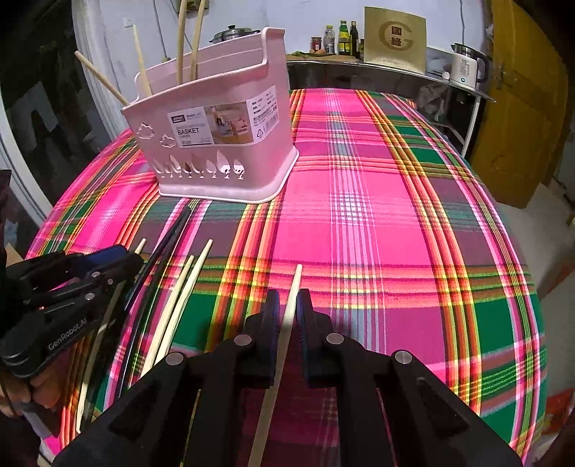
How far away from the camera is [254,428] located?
0.08 m

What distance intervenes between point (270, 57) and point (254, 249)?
0.468 feet

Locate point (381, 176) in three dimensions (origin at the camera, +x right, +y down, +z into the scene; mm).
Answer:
(90, -61, 189)

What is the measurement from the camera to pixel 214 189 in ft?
0.62

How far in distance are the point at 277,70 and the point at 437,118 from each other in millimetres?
1421

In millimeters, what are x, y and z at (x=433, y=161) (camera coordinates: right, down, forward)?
(168, -91, 199)

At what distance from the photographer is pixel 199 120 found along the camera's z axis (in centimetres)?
13.4

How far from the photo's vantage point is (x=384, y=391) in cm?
6.1

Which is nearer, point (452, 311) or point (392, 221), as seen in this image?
point (452, 311)

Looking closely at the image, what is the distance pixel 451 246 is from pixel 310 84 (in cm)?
134.5

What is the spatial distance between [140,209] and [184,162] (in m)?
0.08

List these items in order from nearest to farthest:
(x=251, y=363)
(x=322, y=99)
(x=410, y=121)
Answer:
(x=251, y=363) < (x=410, y=121) < (x=322, y=99)

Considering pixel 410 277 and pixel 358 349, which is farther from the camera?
pixel 410 277

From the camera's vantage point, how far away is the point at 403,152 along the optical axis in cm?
21.5

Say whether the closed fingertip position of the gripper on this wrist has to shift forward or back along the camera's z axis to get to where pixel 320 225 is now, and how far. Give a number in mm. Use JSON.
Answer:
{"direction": "forward", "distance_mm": 30}

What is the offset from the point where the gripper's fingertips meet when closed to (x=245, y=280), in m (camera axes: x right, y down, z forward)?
(-0.027, -0.012, 0.009)

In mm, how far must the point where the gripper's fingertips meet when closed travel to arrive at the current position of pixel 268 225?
62

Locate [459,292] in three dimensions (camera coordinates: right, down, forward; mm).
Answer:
(116, 34, 111)

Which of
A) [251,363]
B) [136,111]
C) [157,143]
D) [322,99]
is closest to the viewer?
[251,363]

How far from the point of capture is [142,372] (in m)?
0.10

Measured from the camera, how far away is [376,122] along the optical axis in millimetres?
273

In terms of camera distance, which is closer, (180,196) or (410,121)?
(180,196)

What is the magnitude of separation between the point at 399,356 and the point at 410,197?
0.484 feet

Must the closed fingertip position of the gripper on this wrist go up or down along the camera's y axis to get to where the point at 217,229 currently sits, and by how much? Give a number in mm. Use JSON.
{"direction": "up", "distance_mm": 46}

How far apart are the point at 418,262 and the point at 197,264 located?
0.503ft

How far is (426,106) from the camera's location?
0.95 m

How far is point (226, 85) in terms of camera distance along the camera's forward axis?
0.355 ft
